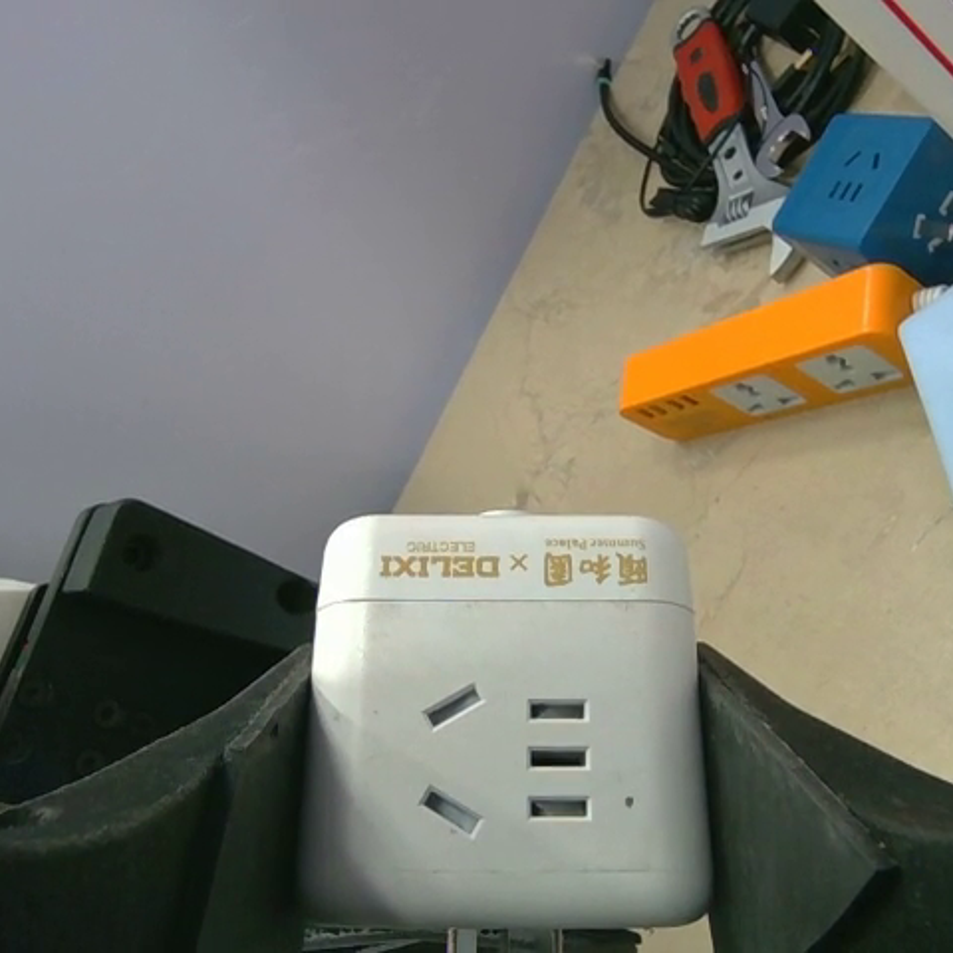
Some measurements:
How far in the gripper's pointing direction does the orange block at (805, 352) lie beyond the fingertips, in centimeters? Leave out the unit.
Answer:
20.8
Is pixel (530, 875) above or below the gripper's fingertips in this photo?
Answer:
below
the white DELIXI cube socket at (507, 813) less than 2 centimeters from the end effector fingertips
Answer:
no
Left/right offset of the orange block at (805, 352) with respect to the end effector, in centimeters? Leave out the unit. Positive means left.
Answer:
-12.3
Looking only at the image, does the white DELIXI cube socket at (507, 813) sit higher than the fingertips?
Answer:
no
